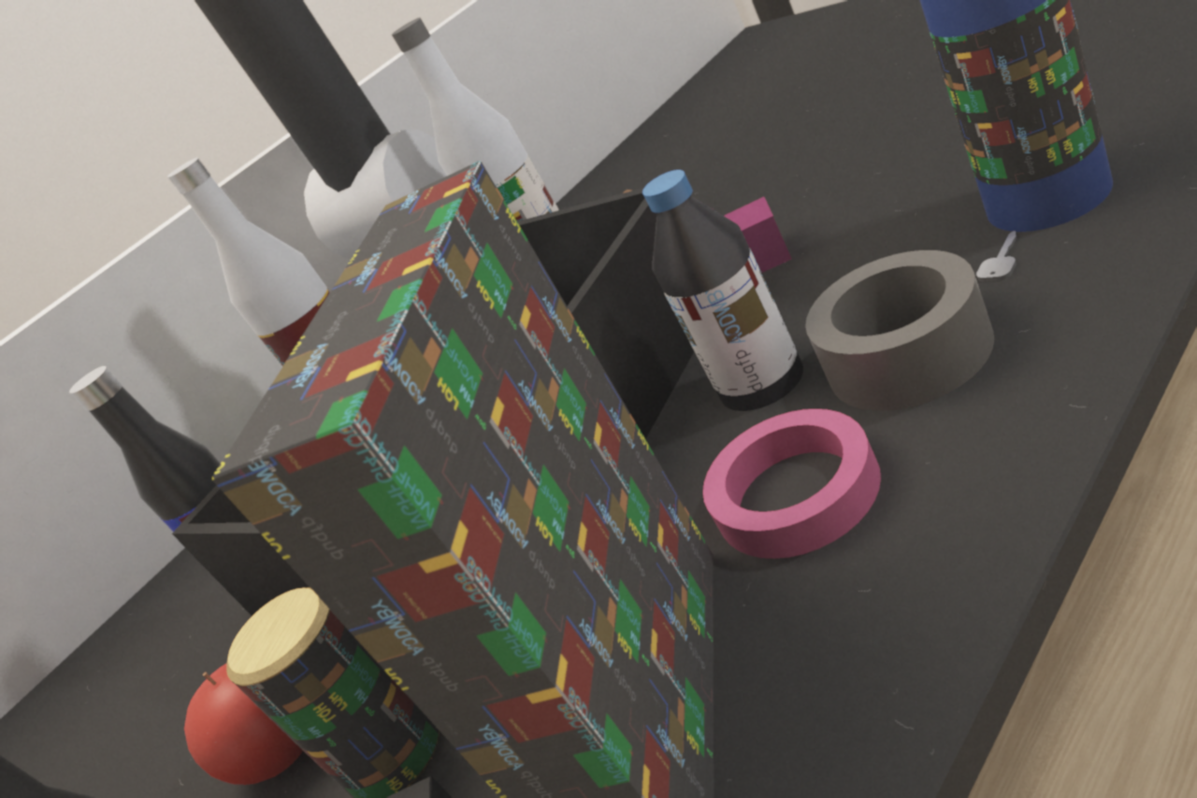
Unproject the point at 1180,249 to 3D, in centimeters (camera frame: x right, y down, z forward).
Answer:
(36.9, -9.4, 62.3)

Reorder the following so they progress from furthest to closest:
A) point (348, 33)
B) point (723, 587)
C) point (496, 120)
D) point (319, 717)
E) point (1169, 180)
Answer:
1. point (348, 33)
2. point (496, 120)
3. point (1169, 180)
4. point (723, 587)
5. point (319, 717)

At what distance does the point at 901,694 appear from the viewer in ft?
1.54

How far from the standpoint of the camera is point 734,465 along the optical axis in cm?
63.0

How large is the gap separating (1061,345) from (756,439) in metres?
0.20

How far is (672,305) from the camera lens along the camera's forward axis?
67.8 centimetres

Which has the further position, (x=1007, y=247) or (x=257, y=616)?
(x=1007, y=247)

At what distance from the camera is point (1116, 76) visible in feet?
2.74

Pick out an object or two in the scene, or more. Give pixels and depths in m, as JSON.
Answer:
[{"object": "bottle", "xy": [720, 298], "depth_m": 0.654}]

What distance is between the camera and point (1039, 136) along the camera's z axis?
0.67 meters

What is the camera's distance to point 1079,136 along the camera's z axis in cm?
67.4

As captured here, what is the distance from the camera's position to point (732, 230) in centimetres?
65.3

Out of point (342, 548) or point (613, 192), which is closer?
point (342, 548)

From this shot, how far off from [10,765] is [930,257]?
585mm

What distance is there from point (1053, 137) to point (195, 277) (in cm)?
77.4

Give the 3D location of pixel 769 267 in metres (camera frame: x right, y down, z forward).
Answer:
(0.148, -0.114, 0.855)

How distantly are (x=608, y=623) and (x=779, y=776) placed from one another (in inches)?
4.77

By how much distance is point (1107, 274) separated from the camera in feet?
2.09
